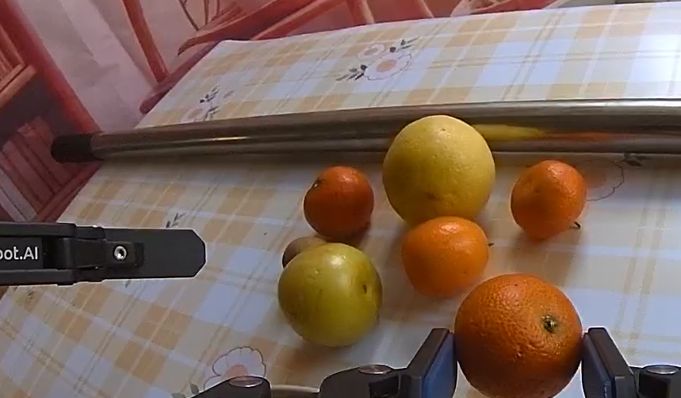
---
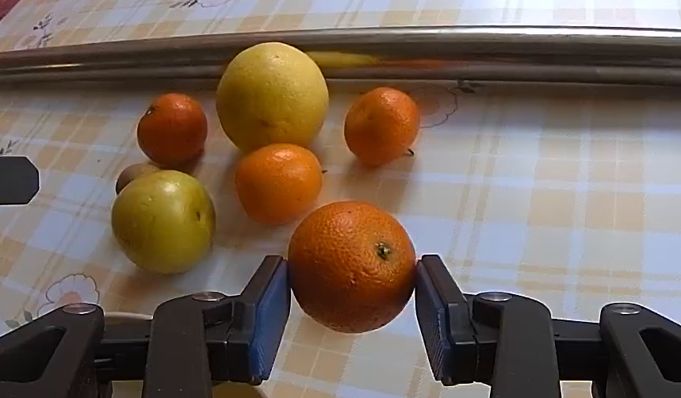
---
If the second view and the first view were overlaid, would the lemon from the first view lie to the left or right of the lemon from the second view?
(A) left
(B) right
(B)
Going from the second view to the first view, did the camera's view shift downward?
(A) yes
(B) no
(B)
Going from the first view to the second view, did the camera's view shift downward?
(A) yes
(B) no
(A)
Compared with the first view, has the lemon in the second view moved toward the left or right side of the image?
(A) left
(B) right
(A)
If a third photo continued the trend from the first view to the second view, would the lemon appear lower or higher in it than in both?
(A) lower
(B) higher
(B)
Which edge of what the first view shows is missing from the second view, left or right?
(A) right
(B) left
(B)
